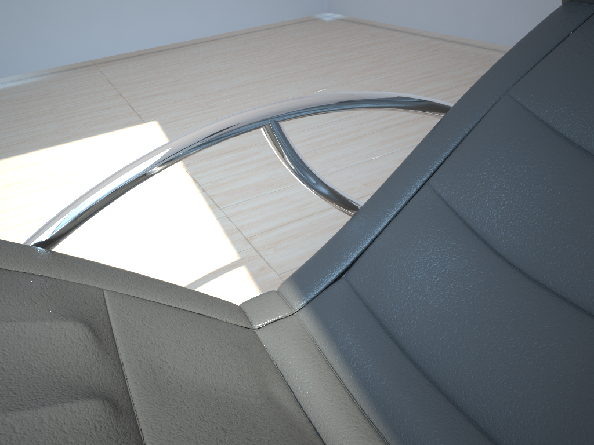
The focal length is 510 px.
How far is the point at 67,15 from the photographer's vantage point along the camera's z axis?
163 inches

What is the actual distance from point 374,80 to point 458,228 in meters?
2.52

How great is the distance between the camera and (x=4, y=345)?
0.50 m

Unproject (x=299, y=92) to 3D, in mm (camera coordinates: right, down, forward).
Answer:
(16, -777, 3082)

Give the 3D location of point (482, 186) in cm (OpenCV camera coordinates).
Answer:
(28, -5, 78)

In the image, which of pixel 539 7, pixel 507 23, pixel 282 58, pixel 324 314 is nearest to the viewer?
pixel 324 314

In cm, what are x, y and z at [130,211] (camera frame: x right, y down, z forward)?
(-65, -4, 199)

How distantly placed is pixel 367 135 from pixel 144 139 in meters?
1.15

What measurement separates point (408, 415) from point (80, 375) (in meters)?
0.40

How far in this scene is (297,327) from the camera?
0.81m

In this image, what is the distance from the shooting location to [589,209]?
68 centimetres

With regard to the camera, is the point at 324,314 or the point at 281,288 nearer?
the point at 324,314

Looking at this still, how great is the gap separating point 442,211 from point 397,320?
7.3 inches

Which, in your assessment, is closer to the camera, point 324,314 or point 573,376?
point 573,376

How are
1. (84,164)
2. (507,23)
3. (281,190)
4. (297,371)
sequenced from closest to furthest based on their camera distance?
(297,371)
(281,190)
(84,164)
(507,23)

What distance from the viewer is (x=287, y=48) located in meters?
4.15

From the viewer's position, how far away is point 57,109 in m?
3.32

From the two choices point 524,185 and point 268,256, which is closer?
point 524,185

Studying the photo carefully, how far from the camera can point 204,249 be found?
1.70m

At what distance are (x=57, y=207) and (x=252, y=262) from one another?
977 millimetres

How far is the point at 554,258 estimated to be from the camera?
26.8 inches

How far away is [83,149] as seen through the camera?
2.64 metres

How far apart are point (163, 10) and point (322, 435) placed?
4.50 metres
